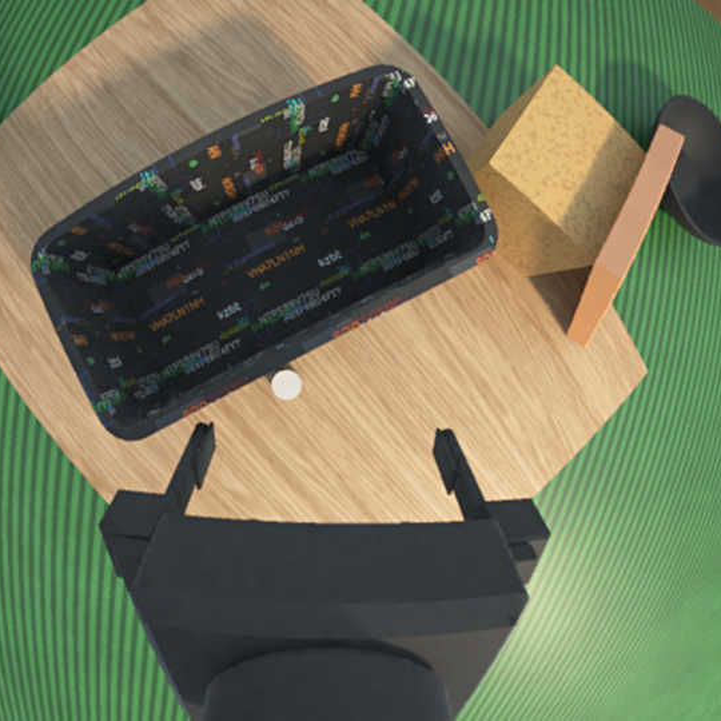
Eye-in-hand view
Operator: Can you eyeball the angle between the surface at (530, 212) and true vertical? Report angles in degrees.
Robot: 0°
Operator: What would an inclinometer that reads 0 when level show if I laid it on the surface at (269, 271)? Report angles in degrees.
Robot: 0°
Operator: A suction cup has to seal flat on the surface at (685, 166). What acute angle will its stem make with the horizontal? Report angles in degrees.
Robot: 88°
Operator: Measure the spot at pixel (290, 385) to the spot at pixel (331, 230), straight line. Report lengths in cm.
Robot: 8.6 cm
